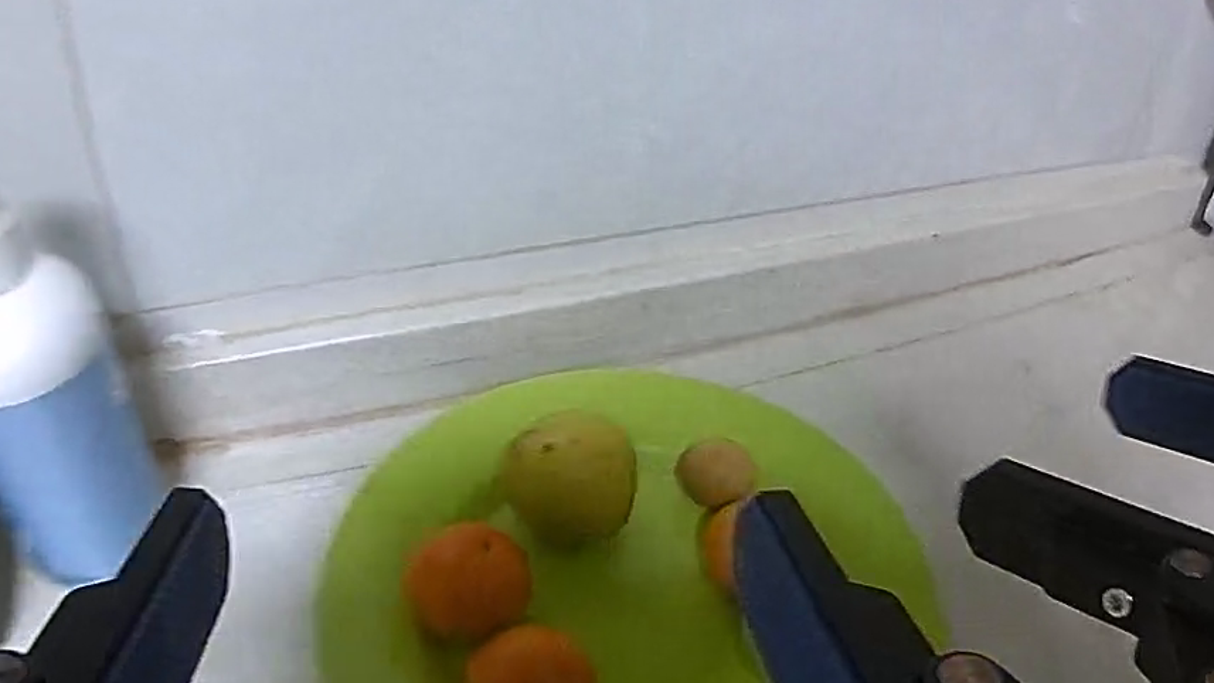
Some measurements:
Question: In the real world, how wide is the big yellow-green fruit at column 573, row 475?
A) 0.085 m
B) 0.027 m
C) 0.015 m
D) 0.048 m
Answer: D)

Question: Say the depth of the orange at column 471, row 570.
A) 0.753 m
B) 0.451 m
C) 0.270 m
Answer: C)

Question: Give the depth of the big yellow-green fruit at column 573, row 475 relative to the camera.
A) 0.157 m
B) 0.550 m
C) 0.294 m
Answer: C)

